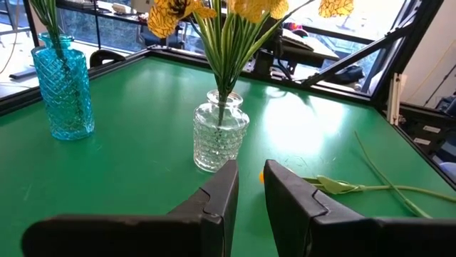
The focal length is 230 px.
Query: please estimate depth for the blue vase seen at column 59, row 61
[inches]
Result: 11.0 in
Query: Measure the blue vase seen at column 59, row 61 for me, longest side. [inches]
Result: 5.3 in
